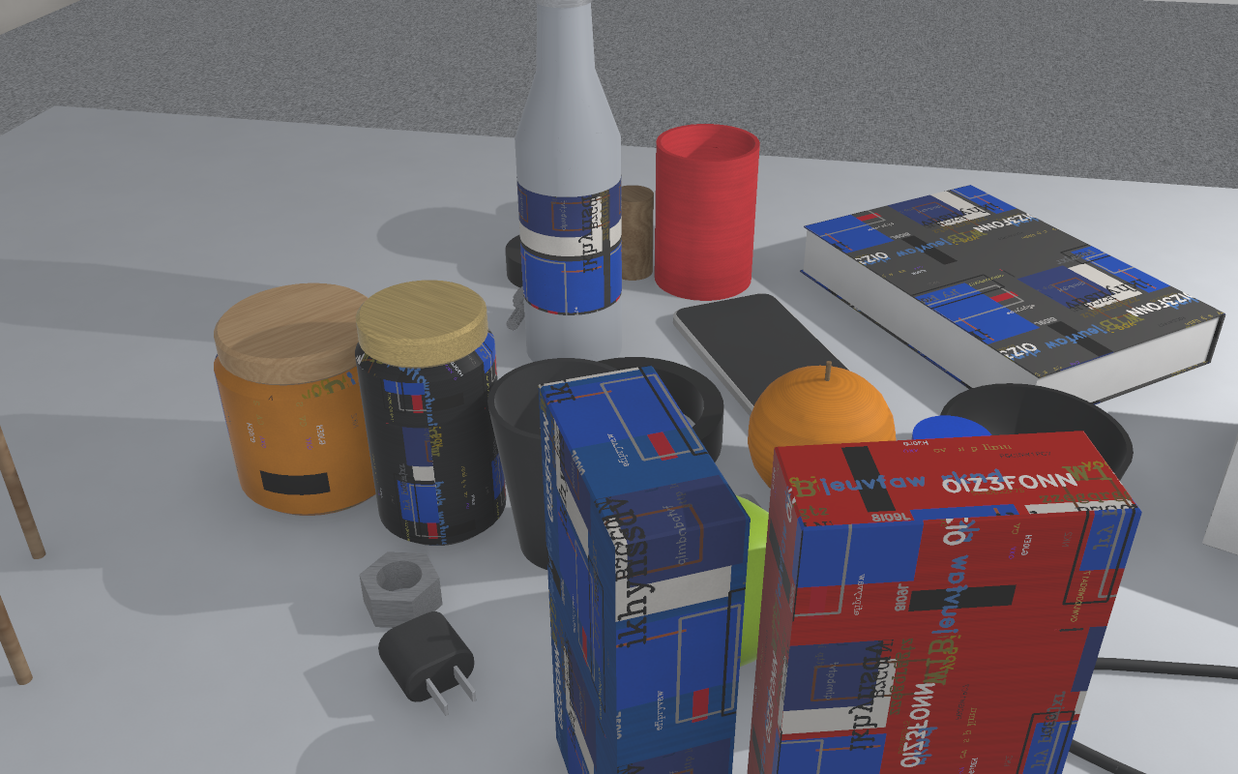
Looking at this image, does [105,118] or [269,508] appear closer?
[269,508]

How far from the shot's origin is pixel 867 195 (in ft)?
3.04

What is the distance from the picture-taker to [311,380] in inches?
21.57

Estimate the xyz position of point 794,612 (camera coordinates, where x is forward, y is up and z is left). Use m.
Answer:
(0.316, -0.061, -0.048)

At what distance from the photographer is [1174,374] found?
2.293 feet

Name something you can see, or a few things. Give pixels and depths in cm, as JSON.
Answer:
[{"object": "mug", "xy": [705, 210], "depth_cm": 74.6}, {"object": "cylinder", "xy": [636, 231], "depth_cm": 78.7}]

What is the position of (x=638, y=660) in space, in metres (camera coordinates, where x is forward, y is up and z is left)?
(0.337, -0.079, -0.006)

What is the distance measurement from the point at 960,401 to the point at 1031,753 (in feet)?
0.94

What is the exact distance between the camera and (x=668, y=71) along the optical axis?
153.53 inches

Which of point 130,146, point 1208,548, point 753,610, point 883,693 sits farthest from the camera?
point 130,146

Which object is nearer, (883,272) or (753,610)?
(753,610)

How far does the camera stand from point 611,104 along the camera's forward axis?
362.2cm

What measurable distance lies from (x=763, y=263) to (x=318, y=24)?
398.2cm

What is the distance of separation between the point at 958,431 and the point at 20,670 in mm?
400

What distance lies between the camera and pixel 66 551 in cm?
57.0

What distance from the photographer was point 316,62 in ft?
13.12

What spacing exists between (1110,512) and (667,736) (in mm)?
147

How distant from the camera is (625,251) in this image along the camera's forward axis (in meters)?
0.80
